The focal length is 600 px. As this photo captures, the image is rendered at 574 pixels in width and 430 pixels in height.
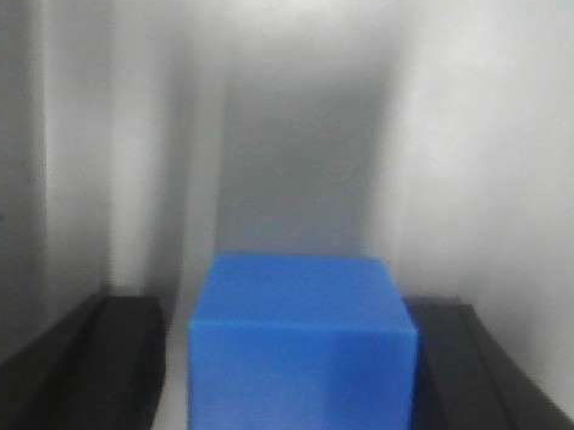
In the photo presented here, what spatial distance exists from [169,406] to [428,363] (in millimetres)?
60

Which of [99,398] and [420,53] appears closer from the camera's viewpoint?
[99,398]

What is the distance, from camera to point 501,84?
0.117 metres

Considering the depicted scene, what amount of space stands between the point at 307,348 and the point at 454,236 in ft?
0.151

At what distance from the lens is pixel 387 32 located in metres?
0.113

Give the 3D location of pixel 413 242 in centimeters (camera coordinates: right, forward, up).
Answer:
(2.6, 12.4, -0.6)

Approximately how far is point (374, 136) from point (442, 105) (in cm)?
1.4

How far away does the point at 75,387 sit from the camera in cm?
9.3

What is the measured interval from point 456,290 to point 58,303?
82 mm

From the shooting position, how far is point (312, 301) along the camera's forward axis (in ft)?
0.335

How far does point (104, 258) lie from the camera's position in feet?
0.401

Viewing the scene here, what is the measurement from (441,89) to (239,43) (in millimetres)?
39

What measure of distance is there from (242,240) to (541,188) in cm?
6.0

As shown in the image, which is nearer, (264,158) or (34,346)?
(34,346)

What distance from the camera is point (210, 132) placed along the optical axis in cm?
11.6

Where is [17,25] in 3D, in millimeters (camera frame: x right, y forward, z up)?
(-49, 109, 35)

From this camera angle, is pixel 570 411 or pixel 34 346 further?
pixel 570 411

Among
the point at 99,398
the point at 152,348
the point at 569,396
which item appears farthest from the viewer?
the point at 569,396

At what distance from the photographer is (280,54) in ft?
0.372

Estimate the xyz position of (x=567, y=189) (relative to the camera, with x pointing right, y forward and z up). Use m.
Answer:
(0.055, 0.123, 0.005)

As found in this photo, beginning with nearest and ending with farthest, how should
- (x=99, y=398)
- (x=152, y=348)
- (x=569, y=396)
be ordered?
(x=99, y=398) → (x=152, y=348) → (x=569, y=396)

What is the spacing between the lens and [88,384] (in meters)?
0.094

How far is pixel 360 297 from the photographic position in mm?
105
